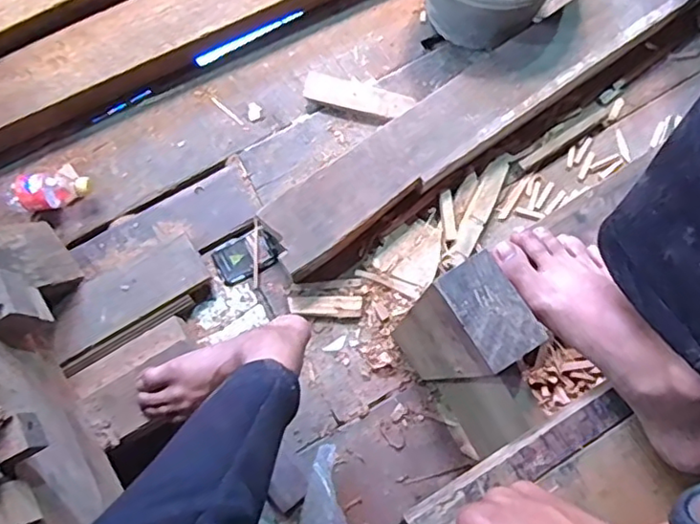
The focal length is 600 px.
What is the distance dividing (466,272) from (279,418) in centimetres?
25.3

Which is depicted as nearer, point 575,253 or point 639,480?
point 639,480

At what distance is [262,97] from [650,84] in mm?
704

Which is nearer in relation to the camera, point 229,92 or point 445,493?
point 445,493

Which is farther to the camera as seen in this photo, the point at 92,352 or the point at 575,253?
the point at 92,352

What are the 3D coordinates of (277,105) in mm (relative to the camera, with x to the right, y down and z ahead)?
(-128, -277, 1065)

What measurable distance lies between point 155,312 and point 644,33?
0.939 m

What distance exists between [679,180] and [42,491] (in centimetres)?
55.7

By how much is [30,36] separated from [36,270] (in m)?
0.405

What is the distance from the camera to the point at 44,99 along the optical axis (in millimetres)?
1003

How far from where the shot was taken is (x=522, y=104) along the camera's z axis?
994 millimetres

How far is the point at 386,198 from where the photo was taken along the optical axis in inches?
37.78

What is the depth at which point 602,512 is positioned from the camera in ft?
1.578

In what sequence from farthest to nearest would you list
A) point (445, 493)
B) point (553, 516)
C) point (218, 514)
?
point (445, 493) > point (218, 514) > point (553, 516)

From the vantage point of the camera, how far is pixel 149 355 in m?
0.789

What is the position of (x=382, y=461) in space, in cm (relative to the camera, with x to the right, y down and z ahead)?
(5.1, 31.7, 95.7)

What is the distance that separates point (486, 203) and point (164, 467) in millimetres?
712

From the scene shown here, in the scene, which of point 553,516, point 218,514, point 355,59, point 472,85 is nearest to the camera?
point 553,516

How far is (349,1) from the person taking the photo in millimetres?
1091

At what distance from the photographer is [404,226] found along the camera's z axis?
3.354 ft

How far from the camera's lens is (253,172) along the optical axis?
1043 millimetres

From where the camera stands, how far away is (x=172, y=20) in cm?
100.2

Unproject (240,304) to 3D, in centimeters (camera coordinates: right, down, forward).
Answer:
(-18.3, 7.1, 100.9)
